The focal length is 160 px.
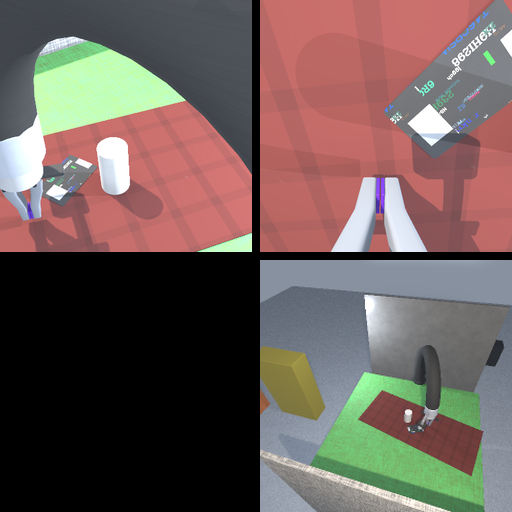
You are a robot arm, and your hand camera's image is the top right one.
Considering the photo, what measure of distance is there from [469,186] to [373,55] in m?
0.124

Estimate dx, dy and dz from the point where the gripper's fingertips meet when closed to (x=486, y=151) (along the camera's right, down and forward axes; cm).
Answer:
(7.8, -2.4, 0.5)

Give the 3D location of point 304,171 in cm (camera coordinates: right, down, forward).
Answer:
(-6.4, 3.6, 12.7)

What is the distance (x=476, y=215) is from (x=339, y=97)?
15.6 centimetres

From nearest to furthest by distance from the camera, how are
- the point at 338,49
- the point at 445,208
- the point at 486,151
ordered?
the point at 338,49 → the point at 486,151 → the point at 445,208

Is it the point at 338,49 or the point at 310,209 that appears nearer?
the point at 338,49

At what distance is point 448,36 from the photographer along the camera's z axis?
0.089 metres

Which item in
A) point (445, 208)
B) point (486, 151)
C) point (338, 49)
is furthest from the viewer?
point (445, 208)

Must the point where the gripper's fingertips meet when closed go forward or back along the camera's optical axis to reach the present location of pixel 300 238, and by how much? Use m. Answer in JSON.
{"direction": "forward", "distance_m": 0.047}

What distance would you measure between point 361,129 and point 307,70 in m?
0.049

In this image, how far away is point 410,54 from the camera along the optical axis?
0.306 ft

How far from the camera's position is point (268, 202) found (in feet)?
0.465

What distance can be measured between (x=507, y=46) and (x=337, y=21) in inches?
3.74

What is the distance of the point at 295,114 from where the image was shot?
0.108m

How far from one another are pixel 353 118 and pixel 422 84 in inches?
1.95

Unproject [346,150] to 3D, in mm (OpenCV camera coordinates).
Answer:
(-29, 18, 120)

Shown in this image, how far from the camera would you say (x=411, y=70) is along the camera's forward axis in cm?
9.7

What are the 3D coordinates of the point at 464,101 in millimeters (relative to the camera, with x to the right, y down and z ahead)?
(50, -15, 103)

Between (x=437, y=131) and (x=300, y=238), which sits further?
(x=300, y=238)

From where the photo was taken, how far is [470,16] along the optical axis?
86mm

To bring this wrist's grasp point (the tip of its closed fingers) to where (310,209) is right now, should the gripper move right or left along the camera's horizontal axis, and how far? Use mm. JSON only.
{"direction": "left", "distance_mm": 64}

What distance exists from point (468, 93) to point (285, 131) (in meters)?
0.125

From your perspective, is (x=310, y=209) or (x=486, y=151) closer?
(x=486, y=151)

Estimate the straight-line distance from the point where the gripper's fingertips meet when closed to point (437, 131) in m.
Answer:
0.056

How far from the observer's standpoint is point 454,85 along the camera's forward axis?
9.9 centimetres

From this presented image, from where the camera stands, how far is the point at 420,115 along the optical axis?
10.7 centimetres

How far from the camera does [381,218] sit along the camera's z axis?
148 millimetres
